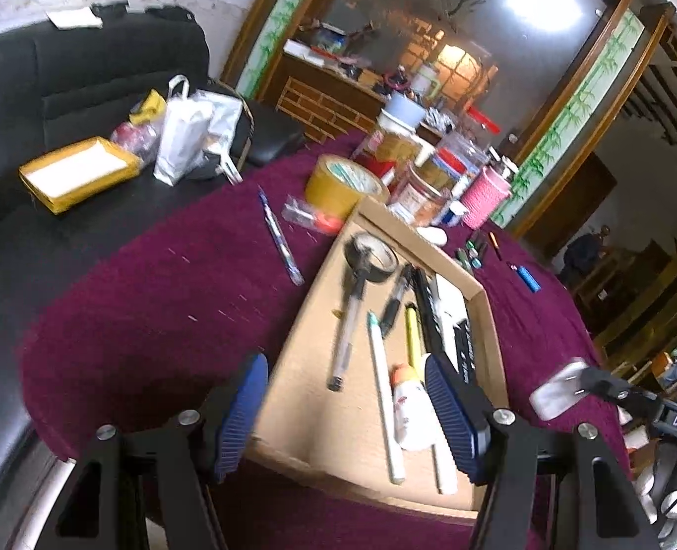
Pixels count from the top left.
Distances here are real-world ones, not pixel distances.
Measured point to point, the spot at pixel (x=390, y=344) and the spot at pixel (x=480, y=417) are 0.193 m apart.
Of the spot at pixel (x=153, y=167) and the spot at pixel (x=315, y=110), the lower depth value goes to the spot at pixel (x=153, y=167).
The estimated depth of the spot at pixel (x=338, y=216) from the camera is 0.377 m.
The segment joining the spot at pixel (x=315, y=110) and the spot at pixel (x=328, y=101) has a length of 0.079 m.
